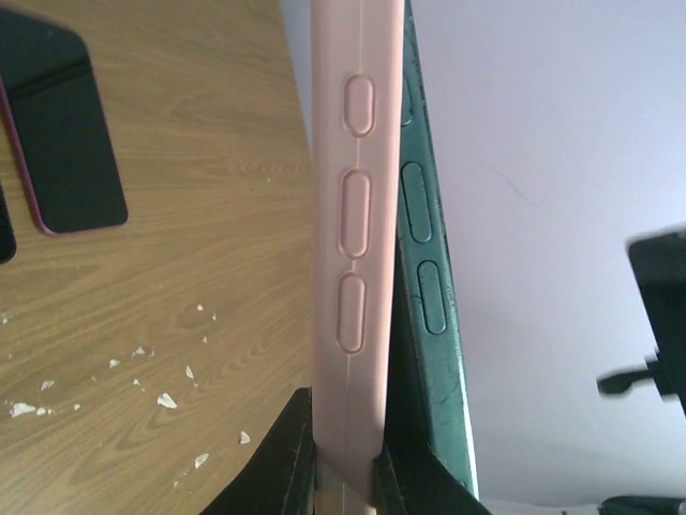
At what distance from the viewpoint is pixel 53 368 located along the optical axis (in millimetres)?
271

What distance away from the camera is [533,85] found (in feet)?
2.084

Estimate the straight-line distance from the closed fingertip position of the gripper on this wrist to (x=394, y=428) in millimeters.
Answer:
26

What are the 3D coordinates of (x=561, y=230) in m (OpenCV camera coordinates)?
(0.349, -0.050, 0.664)

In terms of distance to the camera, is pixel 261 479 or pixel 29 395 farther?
pixel 29 395

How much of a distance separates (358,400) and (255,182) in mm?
501

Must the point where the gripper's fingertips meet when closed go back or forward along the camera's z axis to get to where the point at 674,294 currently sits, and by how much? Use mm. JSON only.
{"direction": "forward", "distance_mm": 82}

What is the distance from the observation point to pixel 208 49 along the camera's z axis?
0.477 meters

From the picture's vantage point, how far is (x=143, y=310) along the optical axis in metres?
0.344

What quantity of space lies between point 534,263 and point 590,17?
36.5 cm

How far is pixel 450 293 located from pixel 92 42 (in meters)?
0.384

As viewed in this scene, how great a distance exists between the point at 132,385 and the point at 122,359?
0.022m

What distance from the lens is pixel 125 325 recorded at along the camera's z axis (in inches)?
12.85

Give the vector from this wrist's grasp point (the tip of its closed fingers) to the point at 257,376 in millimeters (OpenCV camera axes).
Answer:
(-96, 96, 385)

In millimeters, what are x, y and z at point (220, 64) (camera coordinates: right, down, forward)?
(-143, -233, 494)

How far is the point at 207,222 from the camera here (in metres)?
0.436

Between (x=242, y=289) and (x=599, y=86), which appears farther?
(x=599, y=86)

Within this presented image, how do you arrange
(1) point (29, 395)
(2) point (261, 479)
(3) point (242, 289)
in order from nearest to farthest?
1. (2) point (261, 479)
2. (1) point (29, 395)
3. (3) point (242, 289)

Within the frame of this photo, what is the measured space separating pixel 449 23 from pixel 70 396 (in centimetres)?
69.4

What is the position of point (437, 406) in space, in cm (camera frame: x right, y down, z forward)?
(1.6, 2.4, 7.0)

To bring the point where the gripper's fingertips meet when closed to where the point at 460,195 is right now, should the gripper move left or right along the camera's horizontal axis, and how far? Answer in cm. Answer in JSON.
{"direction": "right", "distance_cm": 19.8}

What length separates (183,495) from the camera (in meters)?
0.355

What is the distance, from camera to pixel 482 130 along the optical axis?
2.201ft

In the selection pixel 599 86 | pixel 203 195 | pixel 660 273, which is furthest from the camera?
pixel 599 86

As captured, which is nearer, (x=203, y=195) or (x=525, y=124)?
(x=203, y=195)

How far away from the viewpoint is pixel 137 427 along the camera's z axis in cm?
32.3

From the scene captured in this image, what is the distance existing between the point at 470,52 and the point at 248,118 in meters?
0.371
